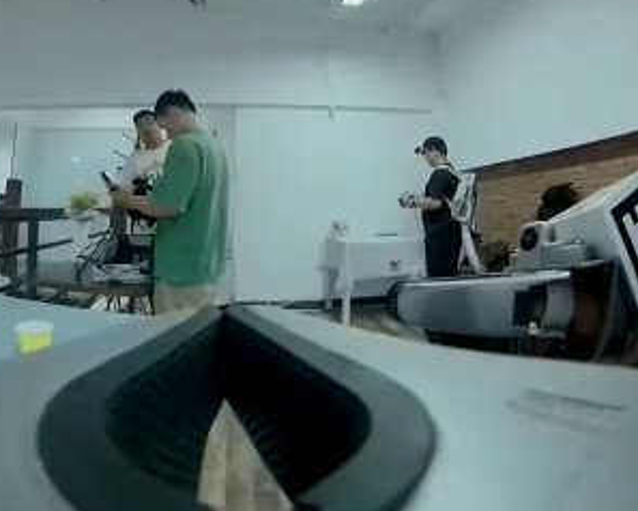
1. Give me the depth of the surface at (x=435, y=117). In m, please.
approx. 3.75 m
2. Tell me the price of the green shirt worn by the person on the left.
Can't tell from the photo
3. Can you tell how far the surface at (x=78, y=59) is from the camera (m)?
approx. 2.46 m
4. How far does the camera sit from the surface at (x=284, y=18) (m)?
approx. 3.04 m
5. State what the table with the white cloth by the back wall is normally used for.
Holding or displaying things
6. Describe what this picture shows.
A wide-angle view over a pale surface with a dark gripper part in front shows a white-walled room where two people stand together on the left and a person in dark clothes and a cap stands near a cloth-covered table on the right.
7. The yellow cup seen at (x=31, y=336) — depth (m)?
approx. 0.47 m
